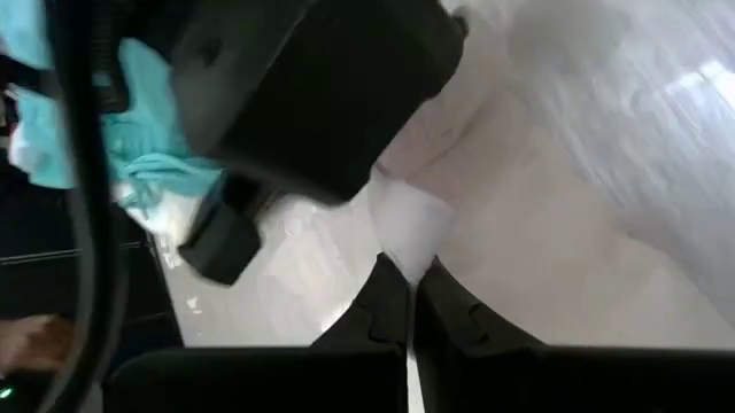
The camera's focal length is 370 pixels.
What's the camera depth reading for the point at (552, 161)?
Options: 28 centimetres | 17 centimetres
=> 17 centimetres
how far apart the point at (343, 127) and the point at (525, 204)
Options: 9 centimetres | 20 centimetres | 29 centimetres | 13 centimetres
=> 13 centimetres
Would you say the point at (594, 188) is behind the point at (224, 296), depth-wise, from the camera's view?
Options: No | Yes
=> No
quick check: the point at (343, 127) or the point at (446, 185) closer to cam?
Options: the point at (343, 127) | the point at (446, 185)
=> the point at (343, 127)
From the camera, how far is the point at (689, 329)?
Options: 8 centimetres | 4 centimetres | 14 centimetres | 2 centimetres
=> 14 centimetres
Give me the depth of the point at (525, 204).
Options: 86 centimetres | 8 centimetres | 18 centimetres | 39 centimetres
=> 18 centimetres
